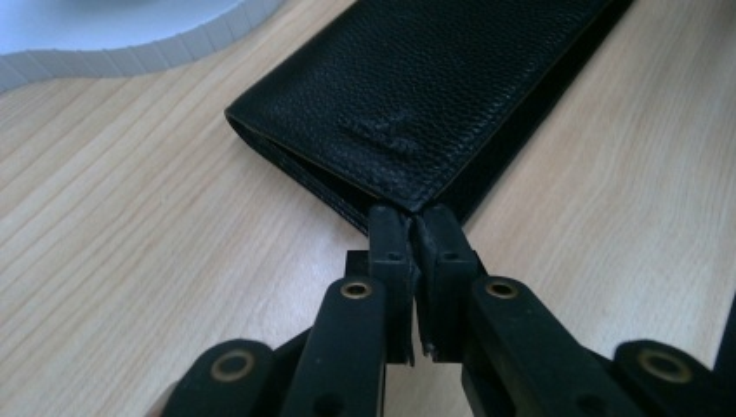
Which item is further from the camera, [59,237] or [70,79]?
[70,79]

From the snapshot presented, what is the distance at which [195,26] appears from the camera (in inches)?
6.27

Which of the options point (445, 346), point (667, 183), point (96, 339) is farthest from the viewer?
point (667, 183)

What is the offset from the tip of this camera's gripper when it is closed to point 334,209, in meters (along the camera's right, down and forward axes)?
(-0.022, -0.007, 0.027)

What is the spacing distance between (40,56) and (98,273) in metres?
0.097

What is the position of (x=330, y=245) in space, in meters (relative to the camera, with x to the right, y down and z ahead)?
(-0.014, 0.013, 0.138)

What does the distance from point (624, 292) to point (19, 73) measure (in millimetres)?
255

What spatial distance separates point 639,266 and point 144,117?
0.203m

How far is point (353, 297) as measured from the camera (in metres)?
0.071

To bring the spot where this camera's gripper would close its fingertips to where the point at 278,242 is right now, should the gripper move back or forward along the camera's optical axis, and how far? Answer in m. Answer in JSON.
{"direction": "forward", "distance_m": 0.024}

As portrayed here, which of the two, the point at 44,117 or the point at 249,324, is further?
the point at 44,117

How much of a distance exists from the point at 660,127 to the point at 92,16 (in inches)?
9.76

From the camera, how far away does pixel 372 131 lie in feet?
0.355

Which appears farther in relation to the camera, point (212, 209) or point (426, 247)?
point (212, 209)

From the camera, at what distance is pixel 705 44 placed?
177mm

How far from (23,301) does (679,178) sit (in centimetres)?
24.8

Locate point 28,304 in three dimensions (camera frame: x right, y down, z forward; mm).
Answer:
(-117, 33, 128)

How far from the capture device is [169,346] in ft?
0.407

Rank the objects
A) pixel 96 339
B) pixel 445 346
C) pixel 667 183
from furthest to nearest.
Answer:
pixel 667 183 → pixel 96 339 → pixel 445 346

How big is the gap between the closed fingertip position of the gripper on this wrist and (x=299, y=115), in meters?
0.047

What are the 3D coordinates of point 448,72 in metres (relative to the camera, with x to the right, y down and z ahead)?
(0.027, -0.045, 0.125)

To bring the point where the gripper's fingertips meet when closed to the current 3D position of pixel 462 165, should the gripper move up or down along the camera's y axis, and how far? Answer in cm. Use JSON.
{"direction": "up", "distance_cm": 1.9}

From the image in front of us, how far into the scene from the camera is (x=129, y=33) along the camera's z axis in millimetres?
157

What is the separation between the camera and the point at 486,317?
65 millimetres

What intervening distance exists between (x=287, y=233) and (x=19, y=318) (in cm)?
9.3

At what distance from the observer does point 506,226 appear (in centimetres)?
14.1

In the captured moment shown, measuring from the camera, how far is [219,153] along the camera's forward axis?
0.496ft
